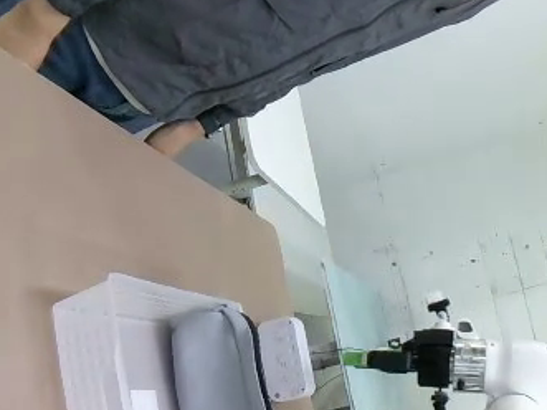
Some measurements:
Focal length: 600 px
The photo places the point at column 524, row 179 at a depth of 11.6 ft.
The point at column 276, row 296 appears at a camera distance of 3.7 ft.
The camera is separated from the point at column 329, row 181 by 12.9 ft.
